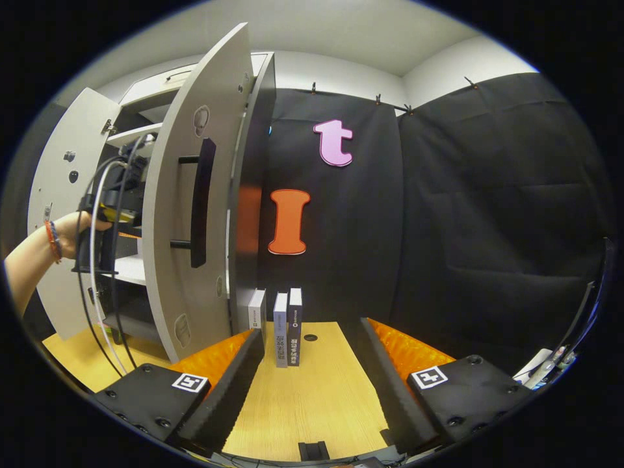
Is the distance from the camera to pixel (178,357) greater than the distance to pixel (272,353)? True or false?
false
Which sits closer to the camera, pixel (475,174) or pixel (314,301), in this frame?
pixel (475,174)
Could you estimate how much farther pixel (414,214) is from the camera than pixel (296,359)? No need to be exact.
38 cm
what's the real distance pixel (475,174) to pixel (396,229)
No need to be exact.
52 cm
